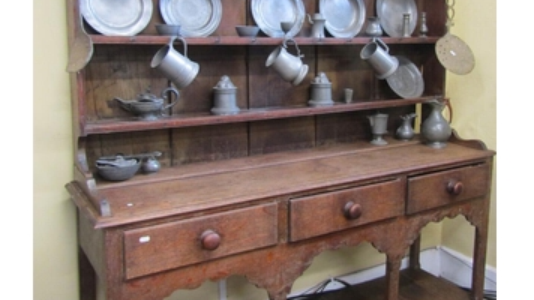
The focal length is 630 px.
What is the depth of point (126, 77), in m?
1.922
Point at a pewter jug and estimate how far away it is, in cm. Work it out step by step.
Position in the image: (150, 104)
Edges: (123, 108), (179, 96)
Apparent size = √((179 − 123)² + (108 − 96)²) = 57 px
Real size ≈ 16.5 cm
Depth = focal length × real size ÷ apparent size = 630 × 16.5 ÷ 57 = 182.4 cm
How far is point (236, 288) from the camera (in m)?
2.221
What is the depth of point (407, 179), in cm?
202.6
